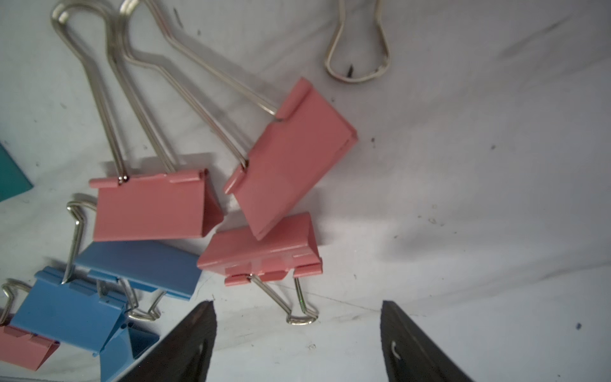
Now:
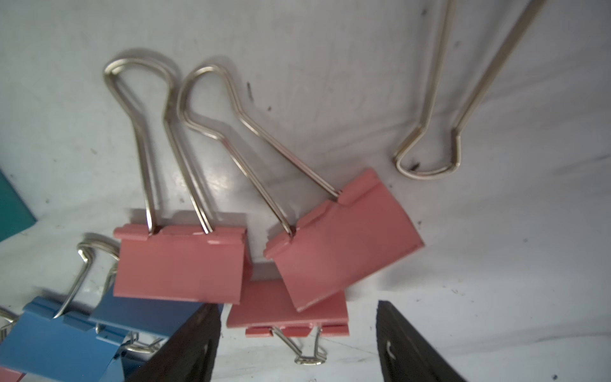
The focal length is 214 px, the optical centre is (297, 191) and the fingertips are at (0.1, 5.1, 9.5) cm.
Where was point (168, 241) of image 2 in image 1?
[135, 185]
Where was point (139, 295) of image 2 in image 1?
[115, 238]
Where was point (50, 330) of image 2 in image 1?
[59, 296]
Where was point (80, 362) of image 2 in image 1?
[87, 326]
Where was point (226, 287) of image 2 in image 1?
[190, 222]
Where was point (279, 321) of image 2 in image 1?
[247, 254]
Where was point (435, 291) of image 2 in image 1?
[410, 223]
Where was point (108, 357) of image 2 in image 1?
[111, 321]
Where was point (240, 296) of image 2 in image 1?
[202, 229]
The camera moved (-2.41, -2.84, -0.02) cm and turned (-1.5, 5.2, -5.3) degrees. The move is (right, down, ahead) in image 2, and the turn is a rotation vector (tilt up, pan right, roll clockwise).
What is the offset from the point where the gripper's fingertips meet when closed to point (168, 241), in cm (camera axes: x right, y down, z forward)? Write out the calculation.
Match in image 1: (135, 185)
Lens distortion: small
Corrected for the turn = (135, 185) rotated by (1.5, -5.2, 5.3) degrees = (103, 162)
Shift in y = 162 − 241 = -79 px
Pixels from centre = 162 − 191 = -29 px
Depth = (focal length × move down − pixels from centre × move ahead) / shift = (214 × (-2.84) − (-29) × (-0.02)) / (-79) = (-607.76 − 0.58) / (-79) = -608.34 / (-79) = 7.7 cm
Right of the camera = (x − centre x) × depth / focal length = (168 − 297) × 7.7 / 214 = -4.6 cm
Down from the camera = (y − centre y) × depth / focal length = (241 − 191) × 7.7 / 214 = 1.8 cm
From the fingertips = (right, down, depth) − fingertips = (-4.6, 1.8, 7.7) − (0.1, 5.1, 9.5) = (-4.7, -3.3, -1.8) cm
Between the fingers? no
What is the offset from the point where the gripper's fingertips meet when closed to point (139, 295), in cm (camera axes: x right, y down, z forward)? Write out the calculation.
Match in image 1: (115, 238)
Lens distortion: small
Corrected for the turn = (115, 238) rotated by (1.5, -5.2, 5.3) degrees = (76, 217)
Shift in y = 217 − 295 = -78 px
Pixels from centre = 217 − 191 = 26 px
Depth = (focal length × move down − pixels from centre × move ahead) / shift = (214 × (-2.84) − 26 × (-0.02)) / (-78) = (-607.76 − (-0.52)) / (-78) = -607.24 / (-78) = 7.8 cm
Right of the camera ≈ -5.8 cm
Down from the camera ≈ 3.5 cm
From the fingertips = (right, down, depth) − fingertips = (-5.8, 3.5, 7.8) − (0.1, 5.1, 9.5) = (-5.9, -1.6, -1.7) cm
Between the fingers? no
